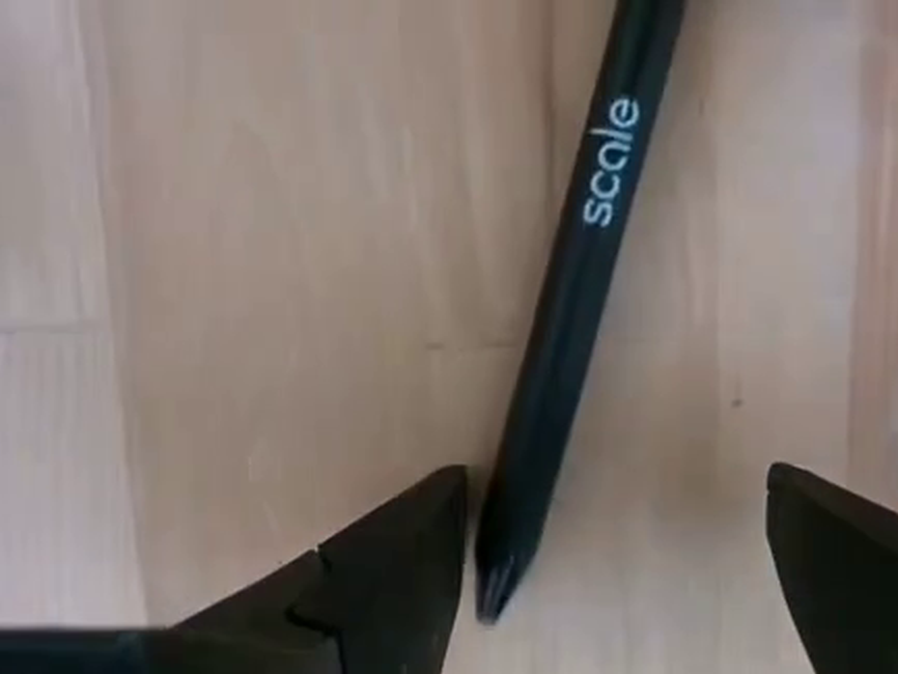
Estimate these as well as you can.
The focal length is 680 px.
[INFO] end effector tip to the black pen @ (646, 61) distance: 6.3 cm
